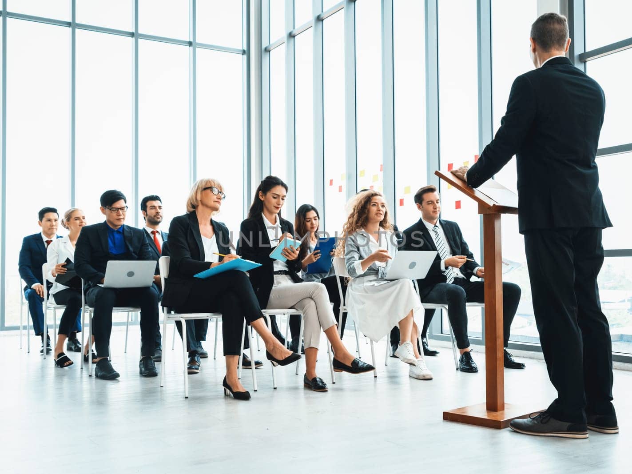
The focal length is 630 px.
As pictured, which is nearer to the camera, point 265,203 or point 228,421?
point 228,421

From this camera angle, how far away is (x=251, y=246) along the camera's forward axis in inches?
146

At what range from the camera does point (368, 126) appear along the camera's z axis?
6.79 metres

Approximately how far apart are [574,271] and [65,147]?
21.4 feet

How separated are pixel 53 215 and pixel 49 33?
296cm

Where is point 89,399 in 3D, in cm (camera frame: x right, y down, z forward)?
(-114, 81, 318)

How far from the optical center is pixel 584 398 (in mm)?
2264

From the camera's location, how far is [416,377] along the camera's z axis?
3.69 metres

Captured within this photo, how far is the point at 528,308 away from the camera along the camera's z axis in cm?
494

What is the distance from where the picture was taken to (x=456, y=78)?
5563 mm

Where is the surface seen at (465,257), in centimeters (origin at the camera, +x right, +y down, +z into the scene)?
(100, 14, 422)

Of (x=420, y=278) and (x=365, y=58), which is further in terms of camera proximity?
(x=365, y=58)

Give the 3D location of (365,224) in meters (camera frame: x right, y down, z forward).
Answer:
(0.32, -0.08, 4.12)

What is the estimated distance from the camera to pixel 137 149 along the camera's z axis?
25.6ft

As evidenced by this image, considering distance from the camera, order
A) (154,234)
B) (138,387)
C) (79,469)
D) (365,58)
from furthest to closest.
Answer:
(365,58), (154,234), (138,387), (79,469)

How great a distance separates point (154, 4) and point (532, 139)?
6.99m

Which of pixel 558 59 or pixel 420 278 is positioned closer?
pixel 558 59

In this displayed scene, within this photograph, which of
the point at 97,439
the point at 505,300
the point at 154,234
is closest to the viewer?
the point at 97,439

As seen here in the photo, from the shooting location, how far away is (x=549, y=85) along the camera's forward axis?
2.30m

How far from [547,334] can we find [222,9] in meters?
7.56

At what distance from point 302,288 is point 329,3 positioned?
4920 millimetres

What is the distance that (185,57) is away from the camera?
27.4 ft

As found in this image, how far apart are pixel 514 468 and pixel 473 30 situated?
427 cm
